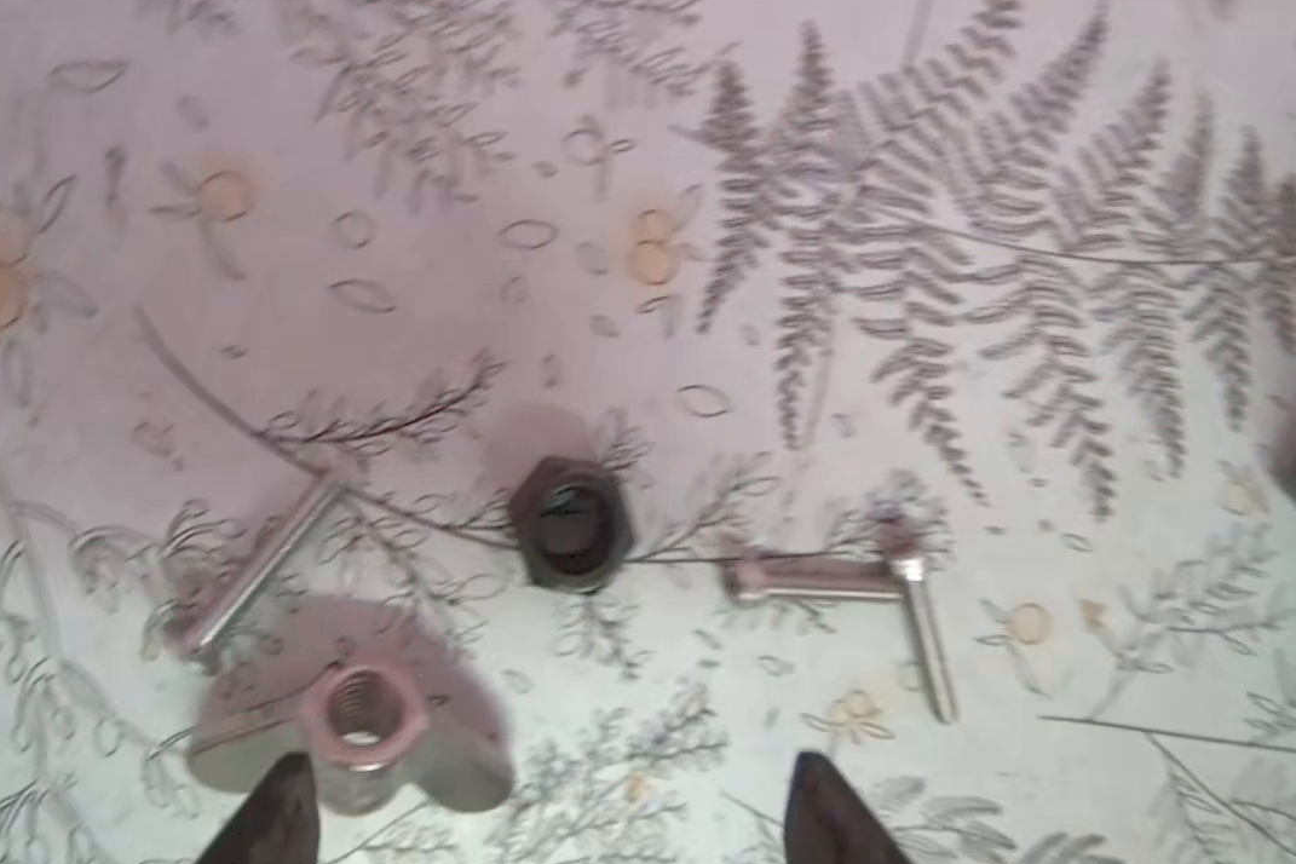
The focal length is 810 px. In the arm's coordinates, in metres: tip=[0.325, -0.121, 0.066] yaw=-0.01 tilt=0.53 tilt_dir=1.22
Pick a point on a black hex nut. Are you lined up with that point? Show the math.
Black hex nut: pixel (569, 516)
Spot straight below the gripper: (505, 620)
Error right in the image ≈ 0.011 m
Error up in the image ≈ 0.018 m
Image right, in the arm's axes = (cos(yaw), sin(yaw)) = (cos(-0.01), sin(-0.01)) = (1.000, -0.010)
Image up, in the arm's axes = (-sin(yaw), cos(yaw)) = (0.010, 1.000)
Move = error right × image right + error up × image up = 0.011 × (1.000, -0.010) + 0.018 × (0.010, 1.000) = (0.011, 0.018) m
Goal = tip + move = (0.325, -0.121) + (0.011, 0.018) = (0.336, -0.103) m
Length of the move = √(0.011² + 0.018²) = 0.021 m
Lined up (within 0.02 m)? 0.021 ≥ 0.02, so no
